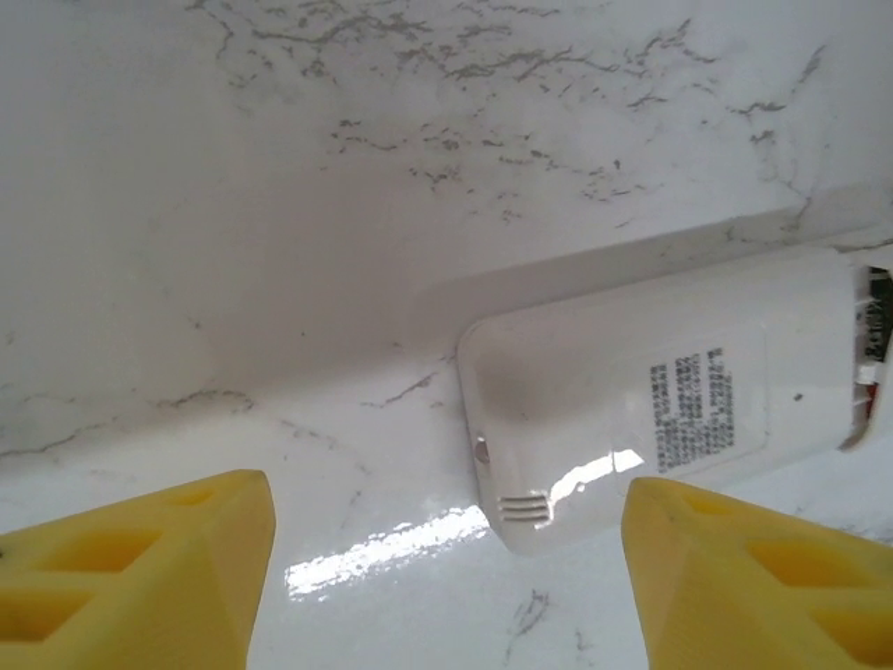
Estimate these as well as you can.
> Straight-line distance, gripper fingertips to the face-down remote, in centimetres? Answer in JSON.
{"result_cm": 4.6}
